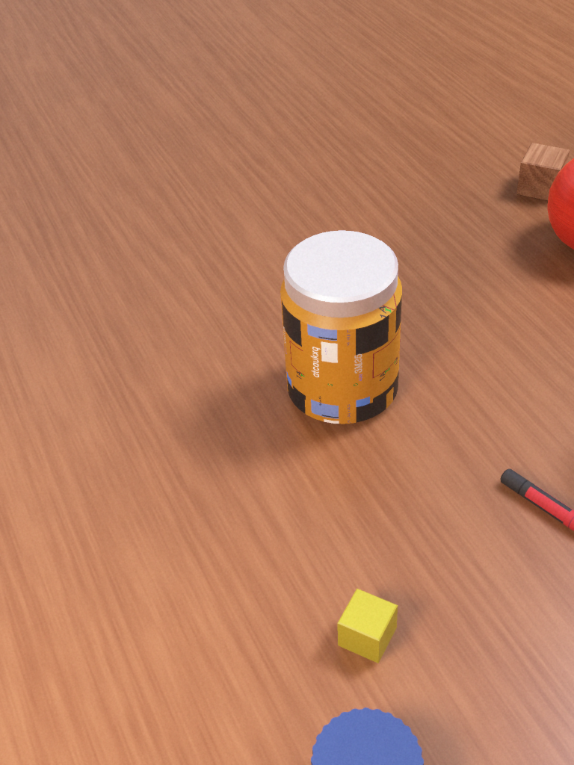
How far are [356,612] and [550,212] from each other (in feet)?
1.166

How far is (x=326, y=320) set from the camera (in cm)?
56.0

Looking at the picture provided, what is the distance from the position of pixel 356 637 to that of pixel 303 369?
169mm

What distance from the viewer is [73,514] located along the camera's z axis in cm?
58.2

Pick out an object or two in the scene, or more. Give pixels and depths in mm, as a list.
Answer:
- cube [540, 169]: 764 mm

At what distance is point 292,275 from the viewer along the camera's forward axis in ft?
1.852

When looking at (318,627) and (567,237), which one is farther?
(567,237)

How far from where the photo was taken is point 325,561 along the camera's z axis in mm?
549

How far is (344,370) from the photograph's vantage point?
1.907ft

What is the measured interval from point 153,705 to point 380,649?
0.117 m

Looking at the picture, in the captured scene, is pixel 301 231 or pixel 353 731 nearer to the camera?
pixel 353 731

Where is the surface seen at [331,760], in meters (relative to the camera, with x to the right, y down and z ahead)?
(0.020, 0.167, 0.436)

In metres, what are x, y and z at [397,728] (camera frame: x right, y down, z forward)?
(0.050, 0.156, 0.445)

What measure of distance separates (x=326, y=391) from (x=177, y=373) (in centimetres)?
11.8

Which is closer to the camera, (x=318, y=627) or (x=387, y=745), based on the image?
(x=387, y=745)

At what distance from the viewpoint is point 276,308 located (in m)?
0.704

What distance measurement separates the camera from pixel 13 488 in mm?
598

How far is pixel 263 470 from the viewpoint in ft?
1.963
